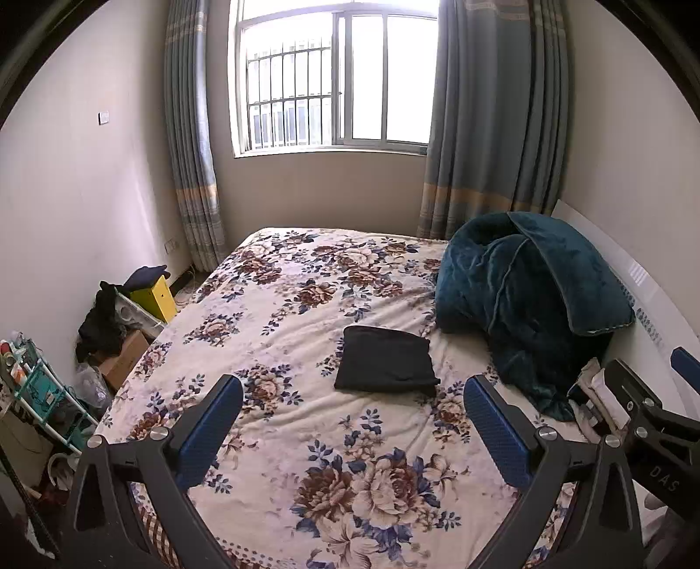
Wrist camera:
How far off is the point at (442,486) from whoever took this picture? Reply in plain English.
Looks like 48 centimetres.

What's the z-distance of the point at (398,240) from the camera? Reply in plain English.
139 centimetres from the camera.

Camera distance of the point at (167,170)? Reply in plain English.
About 157 centimetres from the camera.

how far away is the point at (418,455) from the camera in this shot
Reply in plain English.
I'd estimate 55 centimetres.

